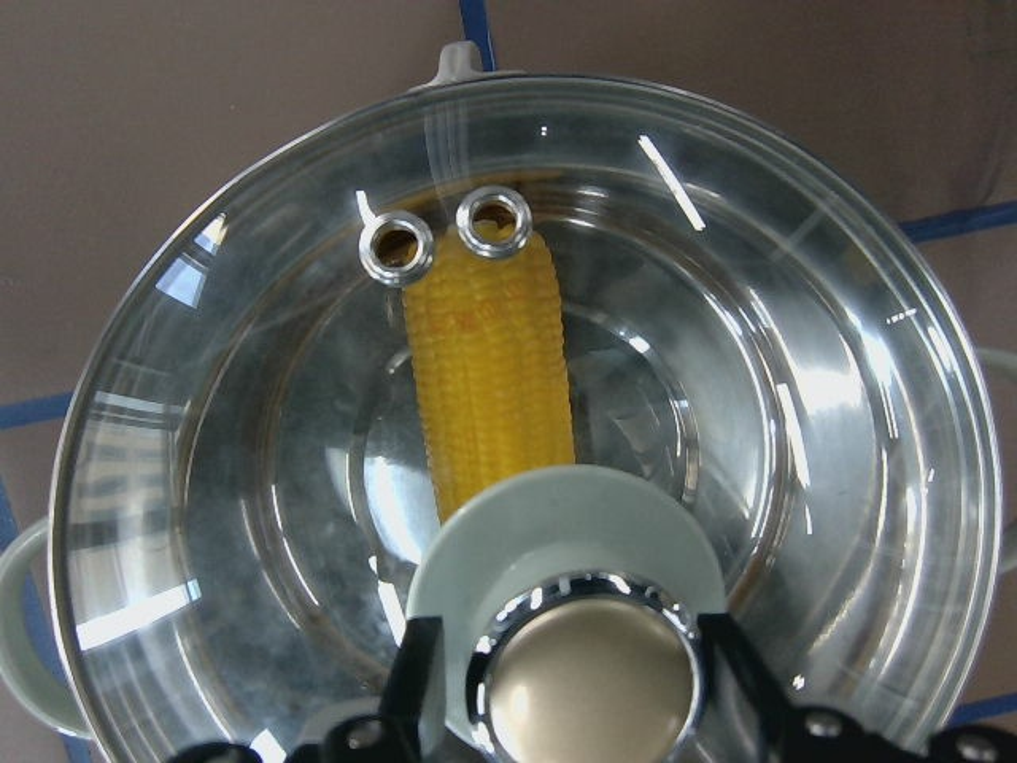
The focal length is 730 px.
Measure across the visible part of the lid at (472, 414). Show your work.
Real size ≈ 22.8 cm
Edges: (68, 426), (986, 401)
Size in the image = √((986 − 68)² + (426 − 401)²) = 918 px
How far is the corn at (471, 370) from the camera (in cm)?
24.0
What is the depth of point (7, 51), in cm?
28.5
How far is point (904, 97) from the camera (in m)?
0.311
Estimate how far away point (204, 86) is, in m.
0.292
